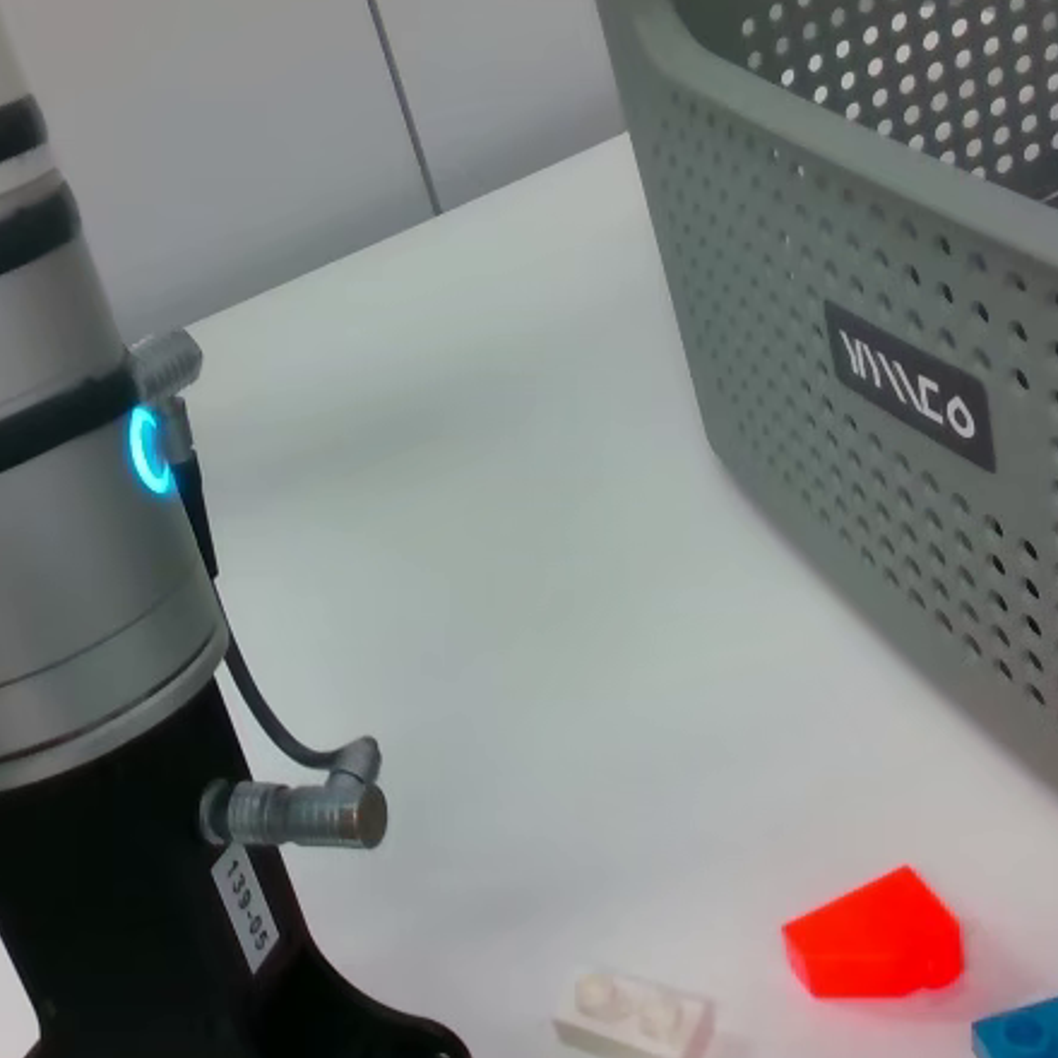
**Give me the range from the camera to the white table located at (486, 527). A rough figure will do.**
Looks like 48 centimetres.

**What is the maximum extent of the red block located at (874, 934)? A rough figure will do.**
It's about 3 centimetres long.

